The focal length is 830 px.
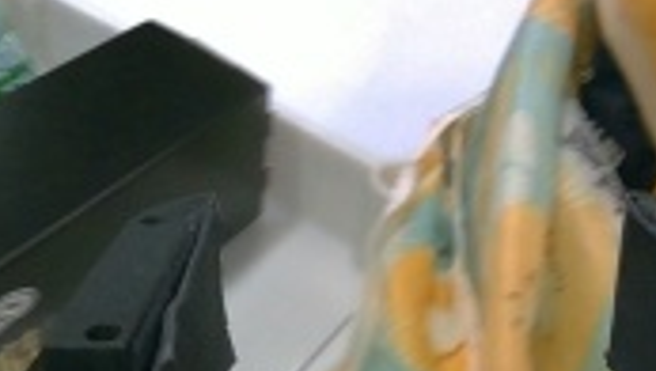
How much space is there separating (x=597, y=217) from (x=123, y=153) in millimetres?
114

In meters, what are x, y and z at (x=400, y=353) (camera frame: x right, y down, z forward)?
(0.016, 0.038, 0.183)

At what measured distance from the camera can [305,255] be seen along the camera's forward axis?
0.854 ft

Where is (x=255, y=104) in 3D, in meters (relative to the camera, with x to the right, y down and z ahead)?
(-0.020, -0.023, 0.232)

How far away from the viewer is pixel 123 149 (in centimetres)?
20.7

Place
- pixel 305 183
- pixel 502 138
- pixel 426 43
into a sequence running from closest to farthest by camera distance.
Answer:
1. pixel 502 138
2. pixel 305 183
3. pixel 426 43

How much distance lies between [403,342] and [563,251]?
0.04 metres

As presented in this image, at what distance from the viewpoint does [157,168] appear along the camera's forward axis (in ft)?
0.68

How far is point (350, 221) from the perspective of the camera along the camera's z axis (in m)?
0.26

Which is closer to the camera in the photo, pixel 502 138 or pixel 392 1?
pixel 502 138

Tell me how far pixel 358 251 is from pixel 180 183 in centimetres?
6.6

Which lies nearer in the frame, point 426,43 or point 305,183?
point 305,183

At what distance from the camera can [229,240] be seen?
258 millimetres

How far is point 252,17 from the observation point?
36.2 centimetres

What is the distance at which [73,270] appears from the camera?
0.20 metres

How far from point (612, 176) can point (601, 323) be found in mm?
36

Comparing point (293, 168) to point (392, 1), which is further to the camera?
point (392, 1)

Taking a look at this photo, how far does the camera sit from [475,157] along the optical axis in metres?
0.20

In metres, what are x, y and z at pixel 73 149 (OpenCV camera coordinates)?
(-0.063, -0.009, 0.205)

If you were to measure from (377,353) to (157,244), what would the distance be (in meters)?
0.11

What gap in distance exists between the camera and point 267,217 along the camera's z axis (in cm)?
27.0

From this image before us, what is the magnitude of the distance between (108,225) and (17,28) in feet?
0.46

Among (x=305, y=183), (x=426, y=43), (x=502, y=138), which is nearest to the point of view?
(x=502, y=138)
